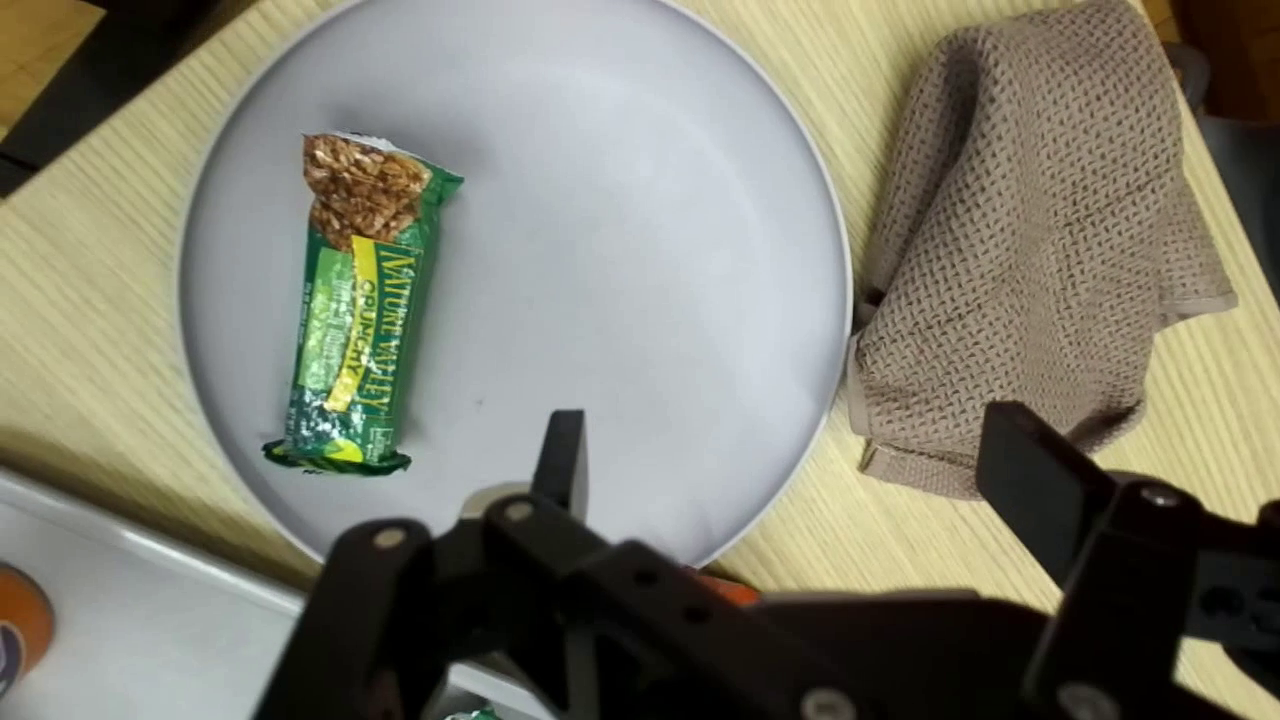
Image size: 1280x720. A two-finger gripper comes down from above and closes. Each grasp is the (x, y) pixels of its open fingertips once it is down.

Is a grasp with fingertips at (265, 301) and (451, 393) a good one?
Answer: Yes

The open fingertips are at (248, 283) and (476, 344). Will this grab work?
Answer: Yes

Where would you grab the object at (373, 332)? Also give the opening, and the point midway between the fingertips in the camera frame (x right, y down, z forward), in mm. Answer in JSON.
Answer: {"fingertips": [[281, 294], [451, 326]], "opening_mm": 64, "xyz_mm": [-109, -16, 287]}

